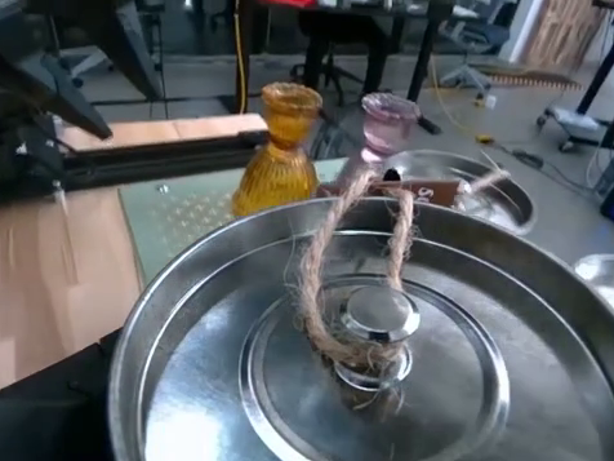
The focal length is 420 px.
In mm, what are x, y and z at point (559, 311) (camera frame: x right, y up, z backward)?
(51, -16, -83)

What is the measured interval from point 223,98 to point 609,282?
3011 millimetres

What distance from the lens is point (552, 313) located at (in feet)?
0.274

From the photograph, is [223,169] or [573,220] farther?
[573,220]

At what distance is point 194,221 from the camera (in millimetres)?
296

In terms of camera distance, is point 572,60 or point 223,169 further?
point 572,60

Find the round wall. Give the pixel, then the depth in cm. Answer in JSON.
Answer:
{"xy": [156, 348], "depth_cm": 7.7}

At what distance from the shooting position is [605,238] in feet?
7.380

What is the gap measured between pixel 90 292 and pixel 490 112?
3803 mm

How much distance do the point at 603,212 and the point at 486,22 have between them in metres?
2.099

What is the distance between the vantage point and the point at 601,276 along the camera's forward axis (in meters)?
0.164

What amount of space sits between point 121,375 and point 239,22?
2.418 metres

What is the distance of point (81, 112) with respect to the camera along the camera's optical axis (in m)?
0.237

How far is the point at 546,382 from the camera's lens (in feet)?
0.258

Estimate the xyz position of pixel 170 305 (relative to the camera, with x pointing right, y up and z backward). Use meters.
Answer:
(-0.028, -0.015, -0.086)

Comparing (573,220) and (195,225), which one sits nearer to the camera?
(195,225)

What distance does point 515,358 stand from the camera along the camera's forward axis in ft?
0.272

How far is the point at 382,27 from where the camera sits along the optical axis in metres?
2.780
